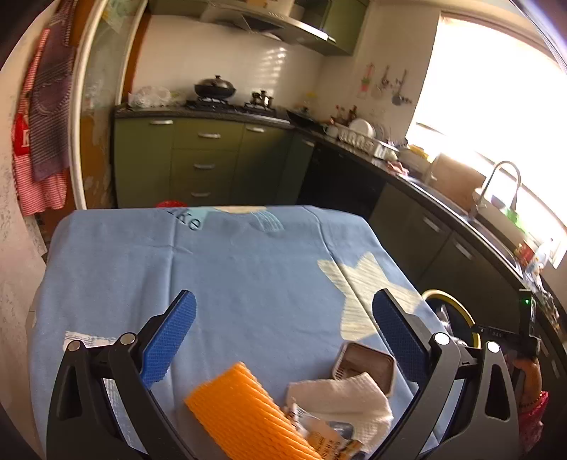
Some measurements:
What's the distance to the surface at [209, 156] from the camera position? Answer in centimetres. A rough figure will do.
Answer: The estimated depth of the surface at [209, 156] from the camera is 136cm.
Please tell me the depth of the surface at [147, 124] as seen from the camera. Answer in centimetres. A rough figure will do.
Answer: The distance between the lens and the surface at [147, 124] is 102cm.
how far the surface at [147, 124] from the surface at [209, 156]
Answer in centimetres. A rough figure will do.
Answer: The segment joining the surface at [147, 124] and the surface at [209, 156] has a length of 49cm.
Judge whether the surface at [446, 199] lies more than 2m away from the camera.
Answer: nope
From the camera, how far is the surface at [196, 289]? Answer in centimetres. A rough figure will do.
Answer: In camera coordinates, the surface at [196, 289] has a depth of 25cm.
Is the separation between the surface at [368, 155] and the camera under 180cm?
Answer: yep
